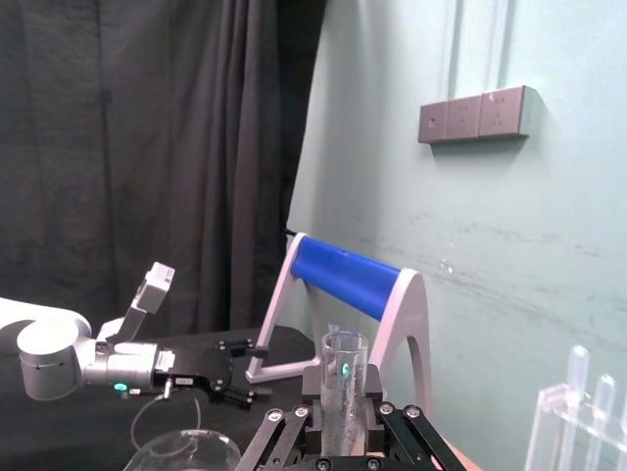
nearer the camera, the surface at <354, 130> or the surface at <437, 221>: The surface at <437, 221>.
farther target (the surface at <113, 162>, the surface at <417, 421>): The surface at <113, 162>.
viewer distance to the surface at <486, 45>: 79.9 centimetres.
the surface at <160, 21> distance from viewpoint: 116.6 centimetres.
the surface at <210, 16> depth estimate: 119.4 centimetres.
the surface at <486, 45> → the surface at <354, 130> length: 48.4 centimetres.
